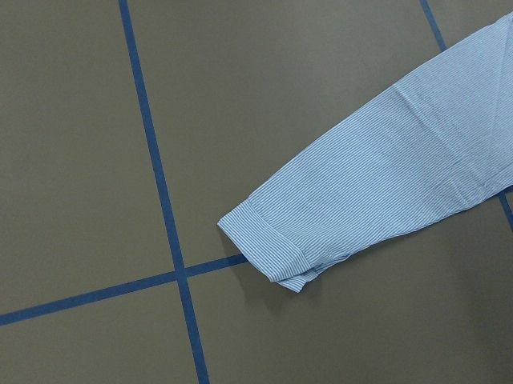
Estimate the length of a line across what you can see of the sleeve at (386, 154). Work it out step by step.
Actual size ≈ 16.0 cm
Endpoints: (359, 109), (429, 224)
Size in pixels = √((429 - 359)² + (224 - 109)²) = 135 px
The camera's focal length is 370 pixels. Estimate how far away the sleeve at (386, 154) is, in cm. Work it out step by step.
Depth = focal length · actual size / size in pixels = 370 · 16.0 / 135 = 43.9 cm
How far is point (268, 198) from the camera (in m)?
0.409
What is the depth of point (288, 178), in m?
0.417
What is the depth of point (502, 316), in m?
0.424
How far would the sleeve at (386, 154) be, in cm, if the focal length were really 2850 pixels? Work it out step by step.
Depth = focal length · actual size / size in pixels = 2850 · 16.0 / 135 = 337.8 cm
